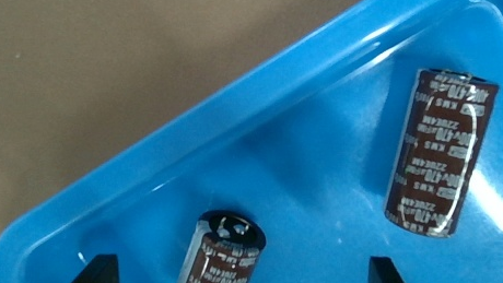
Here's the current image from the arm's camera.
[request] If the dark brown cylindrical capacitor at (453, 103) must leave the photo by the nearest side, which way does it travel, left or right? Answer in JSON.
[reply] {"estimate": "right"}
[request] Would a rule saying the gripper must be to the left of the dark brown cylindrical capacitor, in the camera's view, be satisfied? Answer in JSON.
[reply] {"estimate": "yes"}
